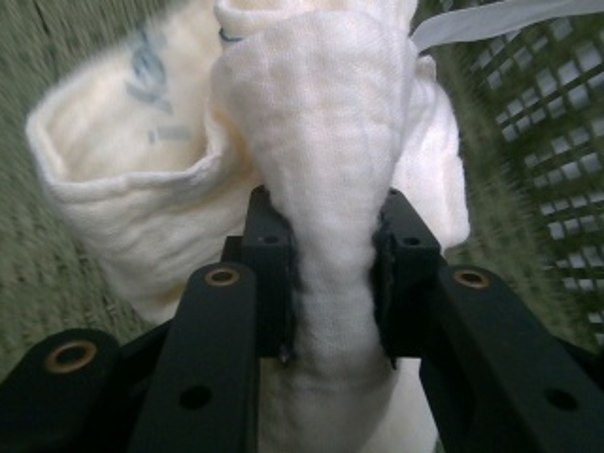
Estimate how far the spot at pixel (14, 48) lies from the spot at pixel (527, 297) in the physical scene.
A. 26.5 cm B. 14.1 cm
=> A.
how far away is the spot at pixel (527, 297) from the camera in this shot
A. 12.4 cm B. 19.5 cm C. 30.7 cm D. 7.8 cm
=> B.
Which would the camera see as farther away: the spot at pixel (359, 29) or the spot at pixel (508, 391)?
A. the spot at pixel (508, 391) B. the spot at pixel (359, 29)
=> B.
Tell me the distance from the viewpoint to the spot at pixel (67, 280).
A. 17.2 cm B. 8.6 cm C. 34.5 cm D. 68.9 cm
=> A.
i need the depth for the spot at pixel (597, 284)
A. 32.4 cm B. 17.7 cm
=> B.
